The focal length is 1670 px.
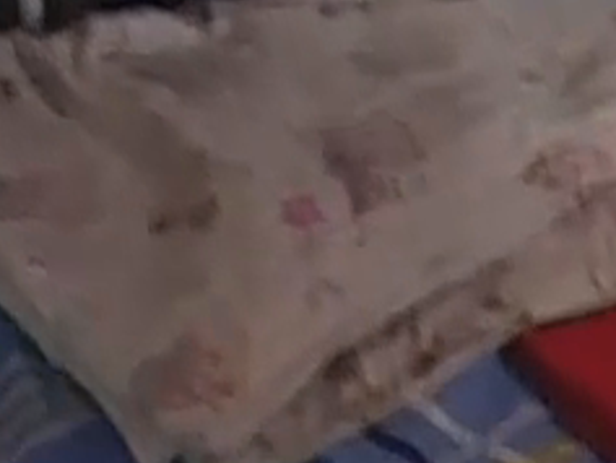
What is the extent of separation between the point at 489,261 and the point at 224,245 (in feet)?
0.509

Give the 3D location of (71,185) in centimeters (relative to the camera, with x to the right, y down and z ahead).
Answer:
(-13.0, -2.5, 95.5)

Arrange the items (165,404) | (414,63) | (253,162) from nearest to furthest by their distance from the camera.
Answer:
1. (165,404)
2. (253,162)
3. (414,63)

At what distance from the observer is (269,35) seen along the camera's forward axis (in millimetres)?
1186

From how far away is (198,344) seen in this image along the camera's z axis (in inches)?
32.14

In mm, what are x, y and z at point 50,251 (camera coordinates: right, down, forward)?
(-136, 11, 912)

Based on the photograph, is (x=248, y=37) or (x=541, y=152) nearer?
(x=541, y=152)

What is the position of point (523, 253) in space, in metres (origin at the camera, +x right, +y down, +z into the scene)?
(0.124, 0.012, 0.955)

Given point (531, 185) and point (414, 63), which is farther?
point (414, 63)

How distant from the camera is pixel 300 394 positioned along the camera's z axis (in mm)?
836

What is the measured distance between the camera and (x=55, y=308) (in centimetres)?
89.5

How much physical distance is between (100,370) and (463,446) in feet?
0.611

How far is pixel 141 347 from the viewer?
832mm

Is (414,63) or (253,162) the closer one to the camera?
(253,162)

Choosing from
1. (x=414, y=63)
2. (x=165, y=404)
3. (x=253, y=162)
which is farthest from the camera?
(x=414, y=63)

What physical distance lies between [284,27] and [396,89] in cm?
15.8

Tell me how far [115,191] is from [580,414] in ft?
0.930

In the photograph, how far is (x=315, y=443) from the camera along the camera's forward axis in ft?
2.730

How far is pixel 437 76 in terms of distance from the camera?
1.079 m

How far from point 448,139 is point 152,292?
0.238m

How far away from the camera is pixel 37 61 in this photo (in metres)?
1.114

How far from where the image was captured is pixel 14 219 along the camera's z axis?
3.051 feet

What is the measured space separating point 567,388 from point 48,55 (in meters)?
0.436
